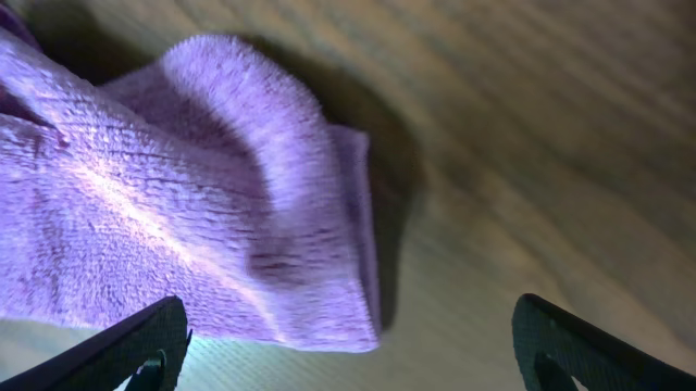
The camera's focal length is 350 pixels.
Query: how far is the cloth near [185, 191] off the gripper centerline, left or right in cm? Format: JSON Positive means right.
Result: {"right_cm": -5.8}
Query: tcp to the cloth along the approach axis, how far
Answer in cm. Format: JSON
Result: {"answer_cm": 4.5}
Query: Give the vertical distance between the gripper's pointing direction and the cloth in the hand-mounted camera view. Answer in cm. Format: JSON Positive means down.
Result: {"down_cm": -1.9}
